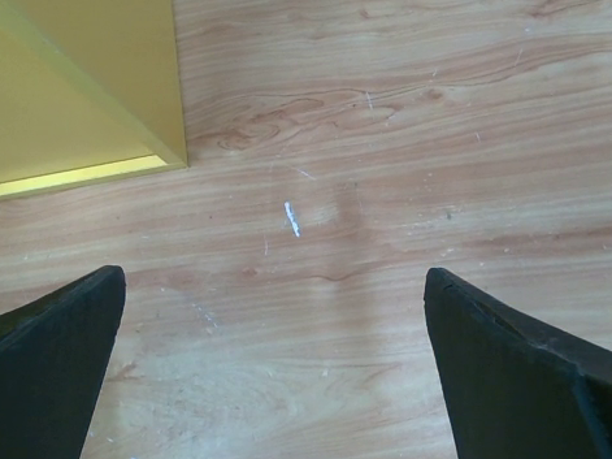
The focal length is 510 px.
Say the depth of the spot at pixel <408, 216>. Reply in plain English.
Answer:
Relative to the camera, the spot at pixel <408, 216> sits at a depth of 350mm.
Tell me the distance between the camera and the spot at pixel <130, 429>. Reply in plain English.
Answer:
The spot at pixel <130, 429> sits 343mm from the camera.
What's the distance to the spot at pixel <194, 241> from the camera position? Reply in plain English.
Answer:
The camera sees the spot at pixel <194, 241> at a depth of 361mm.
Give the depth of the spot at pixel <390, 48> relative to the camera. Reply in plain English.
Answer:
From where the picture was taken, the spot at pixel <390, 48> is about 372mm away.
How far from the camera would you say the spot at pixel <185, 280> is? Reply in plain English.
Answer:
The spot at pixel <185, 280> sits 357mm from the camera.
